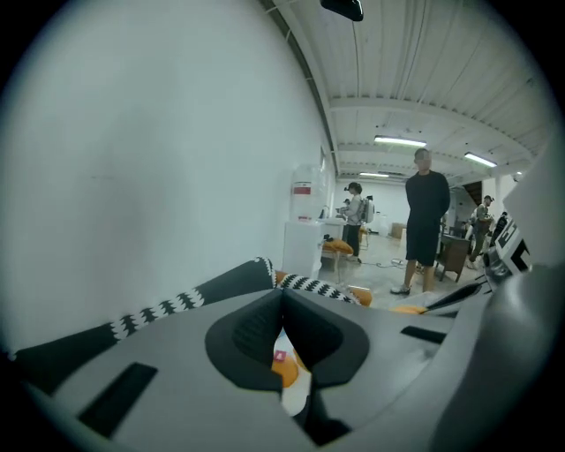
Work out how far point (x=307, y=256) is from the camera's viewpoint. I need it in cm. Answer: roughly 109.8 centimeters
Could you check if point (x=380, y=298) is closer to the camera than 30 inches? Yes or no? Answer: no
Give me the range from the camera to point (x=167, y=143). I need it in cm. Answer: roughly 30.2 centimeters
